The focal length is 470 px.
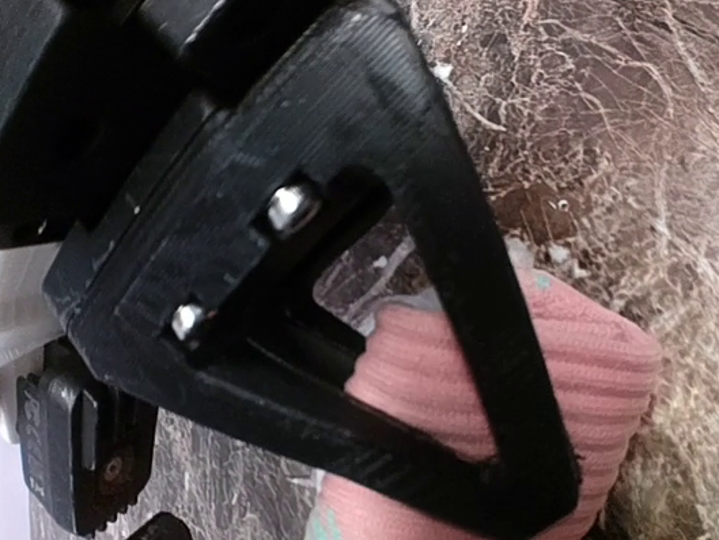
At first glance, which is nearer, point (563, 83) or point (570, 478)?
point (570, 478)

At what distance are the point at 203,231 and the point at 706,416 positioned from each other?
4.02 inches

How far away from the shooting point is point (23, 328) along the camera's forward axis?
86 mm

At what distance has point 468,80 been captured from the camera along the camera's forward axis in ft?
0.47

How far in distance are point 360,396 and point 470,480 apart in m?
0.02

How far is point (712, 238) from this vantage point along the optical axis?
0.09m

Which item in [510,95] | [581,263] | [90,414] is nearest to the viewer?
[90,414]

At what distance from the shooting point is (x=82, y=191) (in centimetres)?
5.1

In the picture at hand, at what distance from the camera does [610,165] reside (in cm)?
10.5

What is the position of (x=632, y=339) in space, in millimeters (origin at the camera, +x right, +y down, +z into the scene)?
(48, 12, 71)

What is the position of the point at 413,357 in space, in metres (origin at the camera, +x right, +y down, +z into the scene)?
(0.008, 0.013, 0.070)

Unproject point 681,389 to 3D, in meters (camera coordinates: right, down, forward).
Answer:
(0.070, 0.025, 0.082)

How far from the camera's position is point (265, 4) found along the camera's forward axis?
0.142ft

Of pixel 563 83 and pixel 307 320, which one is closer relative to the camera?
pixel 307 320

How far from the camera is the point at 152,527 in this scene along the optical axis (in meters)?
0.08

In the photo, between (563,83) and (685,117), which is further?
(563,83)

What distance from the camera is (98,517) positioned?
3.78 inches

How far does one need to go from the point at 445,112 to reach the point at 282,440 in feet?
0.16

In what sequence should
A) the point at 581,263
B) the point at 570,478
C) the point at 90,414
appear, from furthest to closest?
the point at 581,263 → the point at 90,414 → the point at 570,478

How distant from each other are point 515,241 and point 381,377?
6.5cm

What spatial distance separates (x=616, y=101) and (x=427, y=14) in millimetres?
89

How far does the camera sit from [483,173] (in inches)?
5.15

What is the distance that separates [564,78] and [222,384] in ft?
0.40
